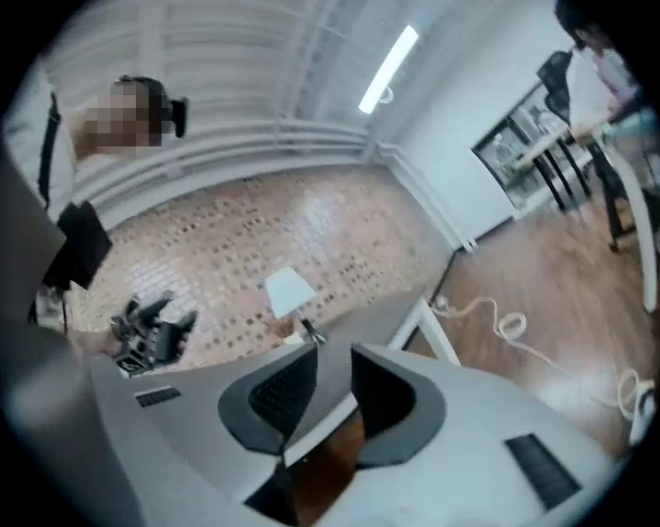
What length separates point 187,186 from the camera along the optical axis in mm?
1167

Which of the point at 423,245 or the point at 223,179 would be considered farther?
the point at 423,245

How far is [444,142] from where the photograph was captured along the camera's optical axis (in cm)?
190.6

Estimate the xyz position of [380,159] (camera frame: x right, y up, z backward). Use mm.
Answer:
(991, 2047, -2786)

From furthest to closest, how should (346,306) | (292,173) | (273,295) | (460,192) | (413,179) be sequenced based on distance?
(413,179)
(460,192)
(292,173)
(346,306)
(273,295)

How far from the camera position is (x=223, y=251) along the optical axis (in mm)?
1119

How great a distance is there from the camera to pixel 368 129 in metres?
2.276

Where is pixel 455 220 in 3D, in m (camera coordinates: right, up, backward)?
(2.158, 0.741, -2.329)

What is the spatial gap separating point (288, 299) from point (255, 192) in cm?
130.7

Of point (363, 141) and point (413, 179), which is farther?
point (413, 179)

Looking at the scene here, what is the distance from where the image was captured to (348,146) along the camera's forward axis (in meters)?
2.192

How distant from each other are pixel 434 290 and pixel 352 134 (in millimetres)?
2603

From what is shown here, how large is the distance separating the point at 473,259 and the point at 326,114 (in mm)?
3036

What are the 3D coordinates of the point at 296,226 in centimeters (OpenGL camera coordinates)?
(-31.4, 35.5, -148.6)

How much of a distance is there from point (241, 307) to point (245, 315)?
6.8 centimetres

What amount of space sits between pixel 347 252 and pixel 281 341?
3.275 feet

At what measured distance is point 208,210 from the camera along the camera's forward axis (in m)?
1.189

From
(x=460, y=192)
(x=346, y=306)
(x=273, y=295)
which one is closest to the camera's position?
(x=273, y=295)

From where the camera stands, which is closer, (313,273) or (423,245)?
(313,273)

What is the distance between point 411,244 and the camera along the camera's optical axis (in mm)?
2128

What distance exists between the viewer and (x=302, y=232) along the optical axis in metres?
1.480

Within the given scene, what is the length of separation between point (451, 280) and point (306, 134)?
2.709 m

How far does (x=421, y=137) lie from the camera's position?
6.930ft
